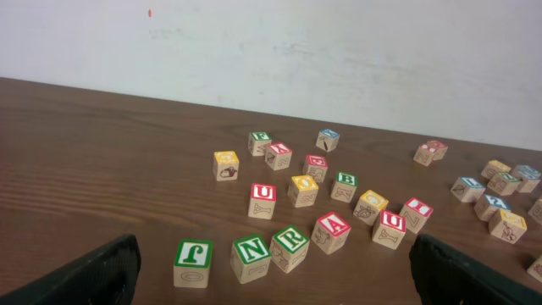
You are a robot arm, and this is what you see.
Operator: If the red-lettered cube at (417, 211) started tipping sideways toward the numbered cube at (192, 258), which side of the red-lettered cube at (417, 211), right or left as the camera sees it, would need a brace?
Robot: left
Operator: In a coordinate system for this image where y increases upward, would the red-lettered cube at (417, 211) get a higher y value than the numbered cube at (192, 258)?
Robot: yes
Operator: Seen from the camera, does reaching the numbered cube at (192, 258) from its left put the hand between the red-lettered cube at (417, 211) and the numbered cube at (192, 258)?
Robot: no
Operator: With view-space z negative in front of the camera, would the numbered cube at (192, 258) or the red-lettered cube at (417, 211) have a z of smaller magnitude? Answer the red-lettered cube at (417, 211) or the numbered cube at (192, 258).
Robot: the numbered cube
